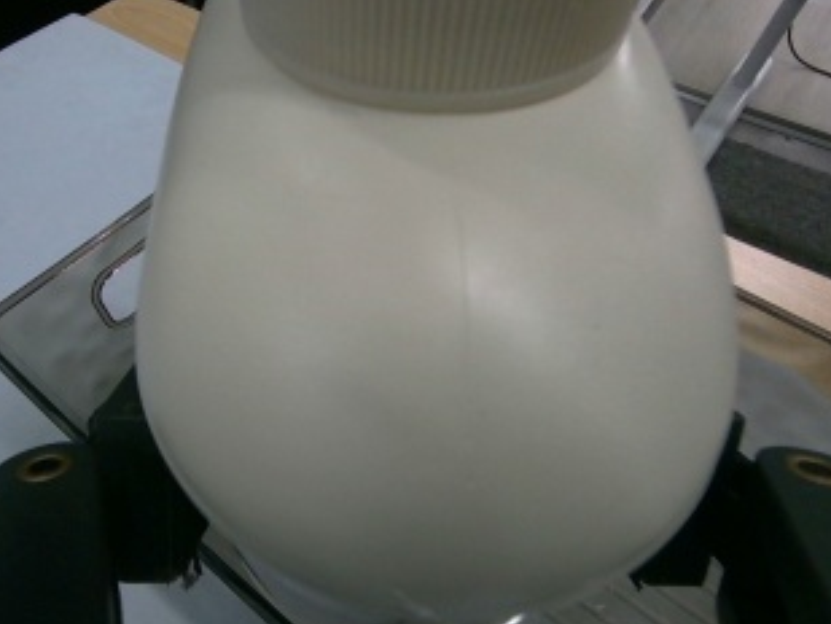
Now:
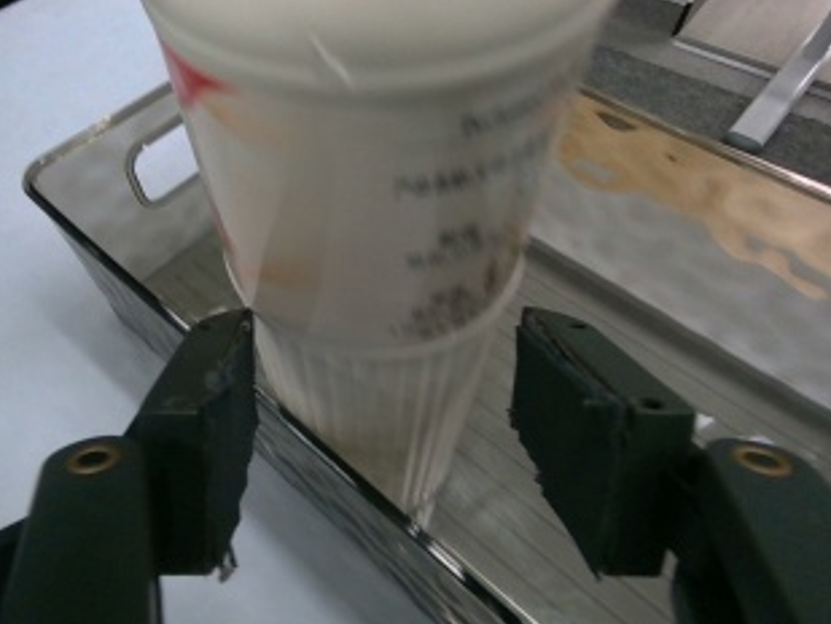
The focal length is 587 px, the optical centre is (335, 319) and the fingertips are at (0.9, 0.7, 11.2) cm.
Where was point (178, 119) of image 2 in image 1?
[144, 246]
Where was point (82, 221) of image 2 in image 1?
[40, 360]
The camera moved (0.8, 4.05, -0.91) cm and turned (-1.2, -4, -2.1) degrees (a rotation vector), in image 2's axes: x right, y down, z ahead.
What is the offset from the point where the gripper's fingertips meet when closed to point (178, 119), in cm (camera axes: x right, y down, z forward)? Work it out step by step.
Same point in image 1: (144, 246)
Lens distortion: small
Without the rotation = (144, 246) rotated by (1.2, 4, 2.1) degrees = (191, 229)
Shift in y = 229 - 119 = 110 px
Pixels from centre = 229 - 319 = -90 px
Depth = (focal length · move down - pixels from centre · move ahead) / shift = (587 · 4.05 - (-90) · (-0.91)) / 110 = (2377.35 - 81.9) / 110 = 2295.45 / 110 = 20.9 cm
Right of the camera = (x - centre x) · depth / focal length = (178 - 335) · 20.9 / 587 = -5.6 cm
Down from the camera = (y - centre y) · depth / focal length = (119 - 319) · 20.9 / 587 = -7.1 cm
Offset = (right, down, depth) - fingertips = (-5.6, -7.1, 20.9) - (0.9, 0.7, 11.2) = (-6.5, -7.8, 9.7) cm
If I closed now, would that point be between the fingertips? no
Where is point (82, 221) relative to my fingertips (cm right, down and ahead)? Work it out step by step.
Same point in image 1: (40, 360)
Lens distortion: small
Without the rotation = (40, 360) rotated by (1.2, 4, 2.1) degrees = (89, 337)
Shift in y = 337 - 221 = 116 px
Pixels from centre = 337 - 319 = 18 px
Depth = (focal length · move down - pixels from centre · move ahead) / shift = (587 · 4.05 - 18 · (-0.91)) / 116 = (2377.35 - (-16.38)) / 116 = 2393.73 / 116 = 20.6 cm
Right of the camera = (x - centre x) · depth / focal length = (82 - 335) · 20.6 / 587 = -8.9 cm
Down from the camera = (y - centre y) · depth / focal length = (221 - 319) · 20.6 / 587 = -3.4 cm
Offset = (right, down, depth) - fingertips = (-8.9, -3.4, 20.6) - (0.9, 0.7, 11.2) = (-9.8, -4.1, 9.4) cm
If I closed now, would that point be between the fingertips? no
